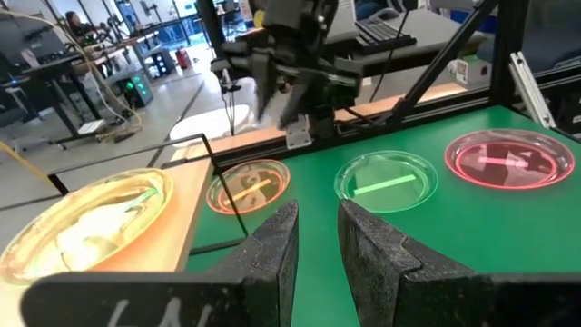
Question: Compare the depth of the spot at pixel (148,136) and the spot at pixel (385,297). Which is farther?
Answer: the spot at pixel (148,136)

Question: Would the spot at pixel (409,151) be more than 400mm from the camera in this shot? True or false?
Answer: true

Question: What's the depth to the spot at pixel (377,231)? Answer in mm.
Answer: 78mm

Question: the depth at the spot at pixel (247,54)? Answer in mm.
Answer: 375mm

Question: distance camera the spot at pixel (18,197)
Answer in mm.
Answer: 2688mm

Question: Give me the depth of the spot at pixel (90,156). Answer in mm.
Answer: 3110mm

